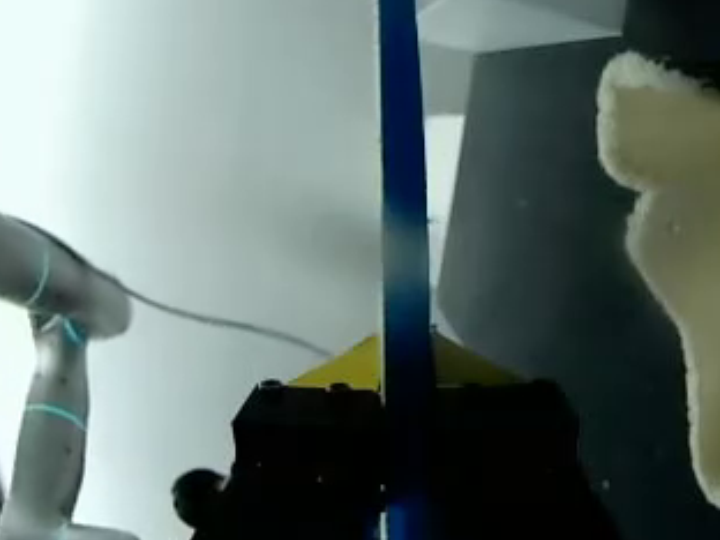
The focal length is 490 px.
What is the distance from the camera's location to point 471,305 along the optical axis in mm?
619

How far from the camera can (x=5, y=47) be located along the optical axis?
133.1cm

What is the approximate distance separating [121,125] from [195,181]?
32.9 centimetres

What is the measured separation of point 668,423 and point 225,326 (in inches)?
63.76

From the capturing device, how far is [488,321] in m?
0.563

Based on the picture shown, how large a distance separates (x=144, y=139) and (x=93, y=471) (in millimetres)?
1520

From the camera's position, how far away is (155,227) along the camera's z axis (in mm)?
1593

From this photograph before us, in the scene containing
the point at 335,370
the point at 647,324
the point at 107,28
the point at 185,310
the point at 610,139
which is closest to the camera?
the point at 335,370

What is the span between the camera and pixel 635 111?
13.9 centimetres

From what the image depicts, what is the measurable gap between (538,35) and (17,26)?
5.997 feet

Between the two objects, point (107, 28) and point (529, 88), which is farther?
point (107, 28)

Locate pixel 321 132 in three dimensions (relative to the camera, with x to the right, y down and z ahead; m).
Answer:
(-0.128, -0.441, 1.537)

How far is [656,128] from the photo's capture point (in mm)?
141

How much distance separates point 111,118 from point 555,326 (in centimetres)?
156.7

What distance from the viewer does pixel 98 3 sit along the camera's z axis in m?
1.329

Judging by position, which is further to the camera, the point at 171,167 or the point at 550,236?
the point at 171,167

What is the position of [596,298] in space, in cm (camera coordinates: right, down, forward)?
(18.0, 2.9, 34.7)

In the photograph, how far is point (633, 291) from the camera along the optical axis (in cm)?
30.1

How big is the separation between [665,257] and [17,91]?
195.3 centimetres

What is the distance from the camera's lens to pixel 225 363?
176.5 centimetres

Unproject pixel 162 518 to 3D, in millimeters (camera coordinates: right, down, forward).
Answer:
(-931, 1211, 1963)

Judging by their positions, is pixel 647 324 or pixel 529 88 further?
pixel 529 88

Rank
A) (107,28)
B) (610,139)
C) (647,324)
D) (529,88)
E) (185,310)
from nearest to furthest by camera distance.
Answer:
(610,139), (647,324), (529,88), (107,28), (185,310)
